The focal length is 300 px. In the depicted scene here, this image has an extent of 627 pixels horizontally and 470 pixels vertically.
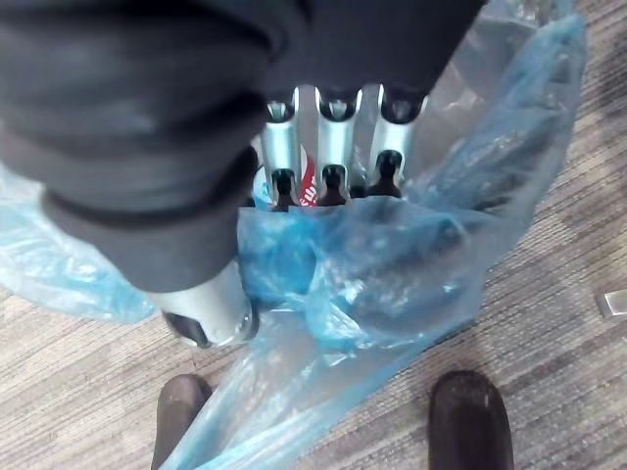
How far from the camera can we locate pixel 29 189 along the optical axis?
15.5 cm

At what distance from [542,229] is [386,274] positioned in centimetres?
36.5

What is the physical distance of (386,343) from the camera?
0.12 meters

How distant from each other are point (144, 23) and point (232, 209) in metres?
0.03

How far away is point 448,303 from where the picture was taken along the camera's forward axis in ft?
0.38

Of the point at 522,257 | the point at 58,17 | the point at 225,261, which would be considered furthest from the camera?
the point at 522,257

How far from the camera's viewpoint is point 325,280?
0.339ft

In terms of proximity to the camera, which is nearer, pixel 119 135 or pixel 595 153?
pixel 119 135

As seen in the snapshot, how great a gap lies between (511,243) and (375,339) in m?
0.08

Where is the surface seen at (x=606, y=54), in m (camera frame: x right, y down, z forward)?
(0.427, -0.273, 0.406)

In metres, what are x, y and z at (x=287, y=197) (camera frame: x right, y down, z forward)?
(-0.007, -0.019, 0.115)

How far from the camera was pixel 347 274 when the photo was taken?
103mm

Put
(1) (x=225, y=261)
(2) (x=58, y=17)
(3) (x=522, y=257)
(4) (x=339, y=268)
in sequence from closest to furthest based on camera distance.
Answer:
1. (2) (x=58, y=17)
2. (1) (x=225, y=261)
3. (4) (x=339, y=268)
4. (3) (x=522, y=257)

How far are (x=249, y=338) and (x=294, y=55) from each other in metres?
0.08

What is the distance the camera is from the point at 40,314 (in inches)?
19.90

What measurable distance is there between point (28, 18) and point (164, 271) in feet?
0.14

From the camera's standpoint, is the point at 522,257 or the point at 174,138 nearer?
the point at 174,138

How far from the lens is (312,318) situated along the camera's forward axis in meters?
0.11

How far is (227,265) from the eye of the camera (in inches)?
2.74

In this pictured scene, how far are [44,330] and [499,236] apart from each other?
2.133 ft

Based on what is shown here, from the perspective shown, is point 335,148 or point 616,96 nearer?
point 335,148

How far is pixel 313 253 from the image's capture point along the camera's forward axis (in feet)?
0.35

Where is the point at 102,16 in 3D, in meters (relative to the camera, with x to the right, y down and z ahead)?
(-0.021, -0.024, 0.030)
